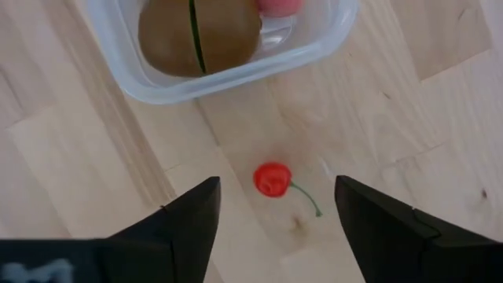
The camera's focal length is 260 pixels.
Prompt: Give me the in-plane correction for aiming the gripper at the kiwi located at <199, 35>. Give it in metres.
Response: Needs 0.038 m to the left and 0.061 m up to point at the kiwi located at <199, 35>.

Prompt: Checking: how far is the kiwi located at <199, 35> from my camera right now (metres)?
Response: 0.130 m or so.

